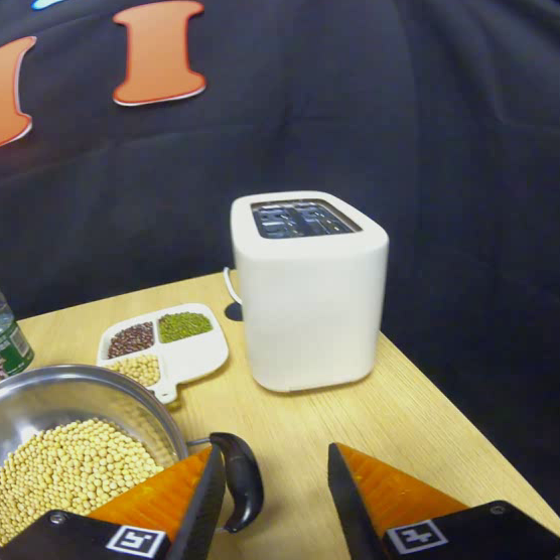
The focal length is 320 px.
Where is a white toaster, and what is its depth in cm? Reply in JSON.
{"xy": [311, 248], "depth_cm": 22.9}
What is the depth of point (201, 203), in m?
0.58
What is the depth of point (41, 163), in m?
0.42
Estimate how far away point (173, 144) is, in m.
0.50
